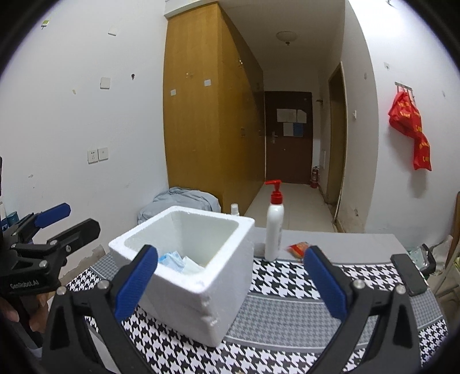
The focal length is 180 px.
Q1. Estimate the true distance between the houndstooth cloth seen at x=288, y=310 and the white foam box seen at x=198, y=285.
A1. The segment joining the houndstooth cloth seen at x=288, y=310 and the white foam box seen at x=198, y=285 has a length of 21.7 cm.

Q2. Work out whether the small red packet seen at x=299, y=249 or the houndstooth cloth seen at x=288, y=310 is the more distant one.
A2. Between the small red packet seen at x=299, y=249 and the houndstooth cloth seen at x=288, y=310, the object deeper in the scene is the small red packet.

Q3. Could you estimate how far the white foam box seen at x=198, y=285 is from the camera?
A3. The depth at the white foam box seen at x=198, y=285 is 15.7 cm.

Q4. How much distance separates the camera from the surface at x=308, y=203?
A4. The surface at x=308, y=203 sits 265.1 cm from the camera.

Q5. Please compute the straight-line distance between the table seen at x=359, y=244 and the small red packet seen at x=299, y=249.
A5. As the crow flies, the table seen at x=359, y=244 to the small red packet seen at x=299, y=249 is 21.8 cm.

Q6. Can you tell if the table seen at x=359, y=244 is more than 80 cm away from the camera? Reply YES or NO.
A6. NO

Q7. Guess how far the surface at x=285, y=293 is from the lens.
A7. The camera sees the surface at x=285, y=293 at a depth of 31.0 cm.

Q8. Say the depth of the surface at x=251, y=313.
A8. The depth of the surface at x=251, y=313 is 27.0 cm.

